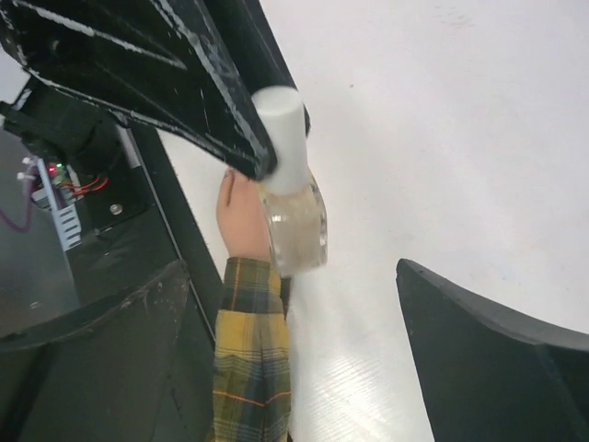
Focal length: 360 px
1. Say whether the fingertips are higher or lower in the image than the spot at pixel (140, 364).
higher
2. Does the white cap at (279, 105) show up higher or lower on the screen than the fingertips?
higher
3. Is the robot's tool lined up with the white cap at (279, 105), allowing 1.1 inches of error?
no
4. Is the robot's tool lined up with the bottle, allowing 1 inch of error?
no
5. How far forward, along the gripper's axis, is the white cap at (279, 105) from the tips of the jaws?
approx. 0.4 inches
